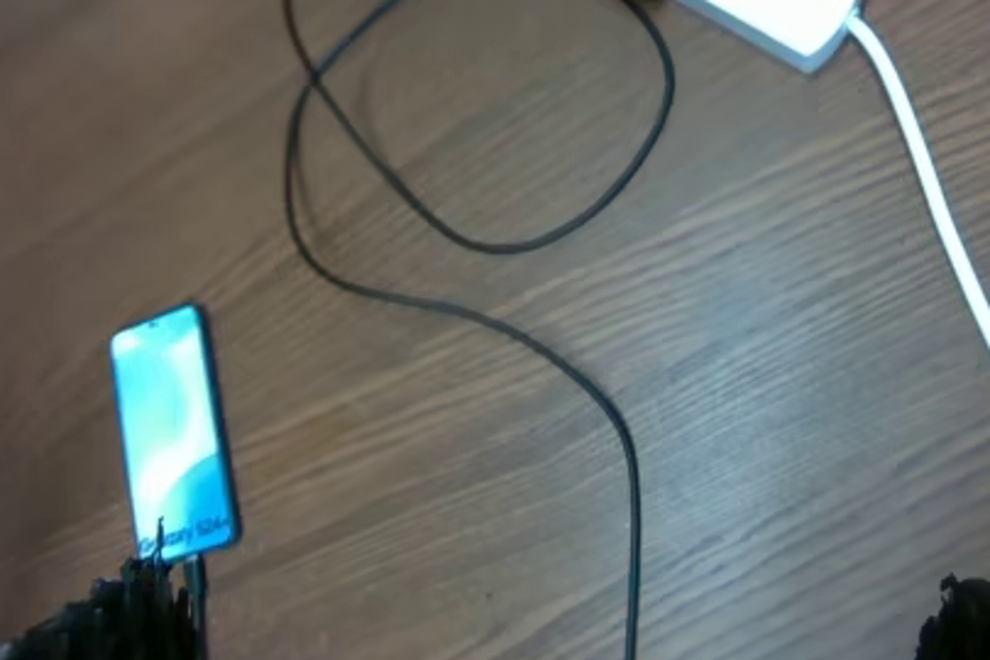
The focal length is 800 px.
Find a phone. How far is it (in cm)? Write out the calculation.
Pixel: (162, 365)
Endpoints: (155, 319), (191, 553)
Size in the image = sqrt((191 - 155)^2 + (553 - 319)^2) = 237 px
Real size ≈ 15.5 cm
Depth = focal length * real size / size in the image = 800 * 15.5 / 237 = 52.3 cm
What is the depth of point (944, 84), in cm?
40.7
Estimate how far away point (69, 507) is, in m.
0.533
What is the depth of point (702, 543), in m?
0.410
